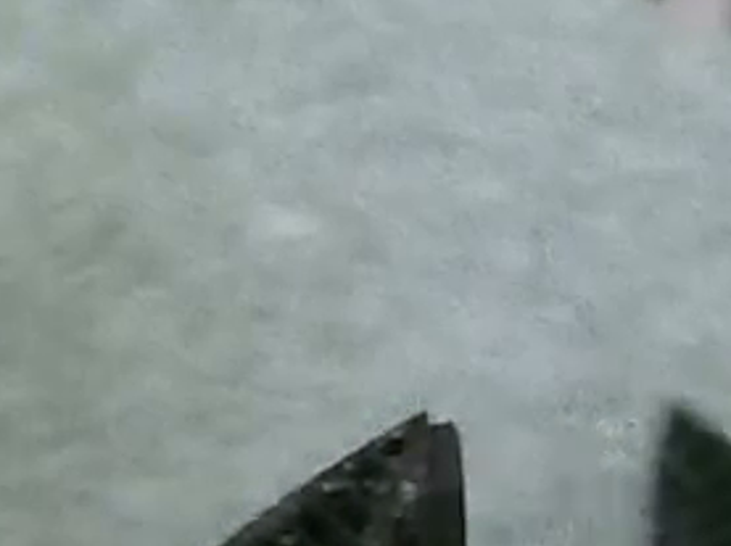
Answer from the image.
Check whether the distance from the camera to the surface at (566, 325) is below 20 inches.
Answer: Yes
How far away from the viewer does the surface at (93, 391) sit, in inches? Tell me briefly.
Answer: Estimated at 10.2 inches.
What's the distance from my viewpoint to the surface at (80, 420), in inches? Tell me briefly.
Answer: Roughly 10.1 inches.
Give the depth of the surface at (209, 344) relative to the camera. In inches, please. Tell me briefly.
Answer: Somewhere near 10.6 inches.
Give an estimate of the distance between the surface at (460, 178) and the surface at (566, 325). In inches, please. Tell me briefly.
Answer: Around 1.8 inches, point to point.
